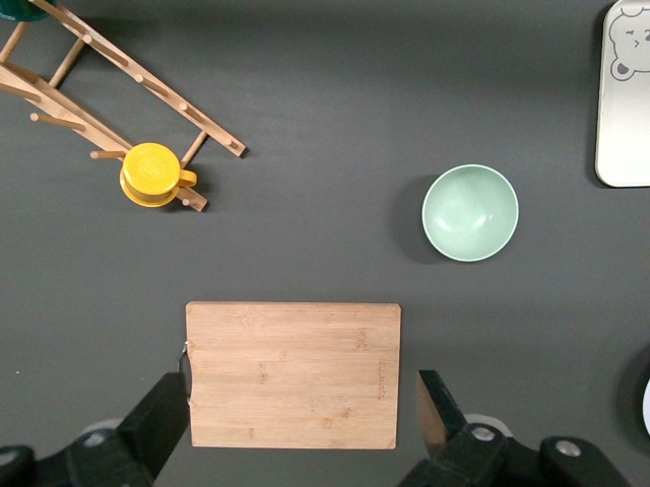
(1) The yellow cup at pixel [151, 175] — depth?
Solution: 48.9 centimetres or so.
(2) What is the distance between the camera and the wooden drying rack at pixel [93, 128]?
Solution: The camera is 52.6 centimetres from the wooden drying rack at pixel [93, 128].
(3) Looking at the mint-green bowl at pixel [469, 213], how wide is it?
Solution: 13.4 centimetres
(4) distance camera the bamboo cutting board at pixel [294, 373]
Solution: That's 61.7 centimetres.
